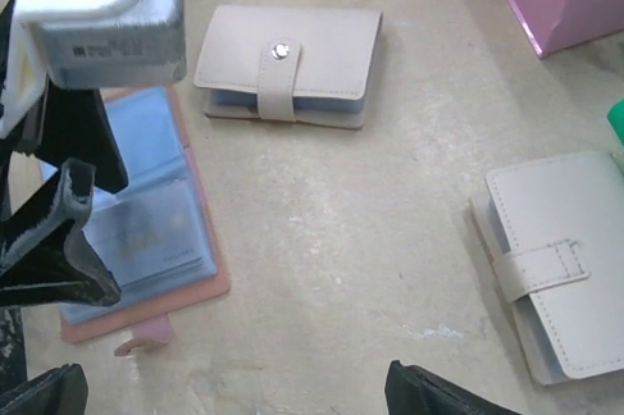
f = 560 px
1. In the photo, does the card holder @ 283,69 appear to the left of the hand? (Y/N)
N
